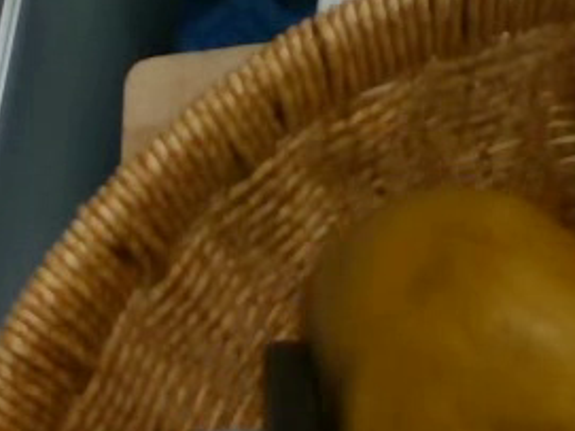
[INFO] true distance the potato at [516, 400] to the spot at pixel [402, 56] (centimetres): 11.1
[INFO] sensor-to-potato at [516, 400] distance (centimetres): 14.8
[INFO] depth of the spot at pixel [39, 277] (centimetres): 23.6
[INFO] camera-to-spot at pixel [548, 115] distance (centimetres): 26.2
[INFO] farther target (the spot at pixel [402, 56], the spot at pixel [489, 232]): spot at pixel [402, 56]
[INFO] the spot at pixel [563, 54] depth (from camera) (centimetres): 25.0
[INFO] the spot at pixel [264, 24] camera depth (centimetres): 56.6
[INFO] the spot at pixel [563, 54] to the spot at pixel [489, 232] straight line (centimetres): 9.5
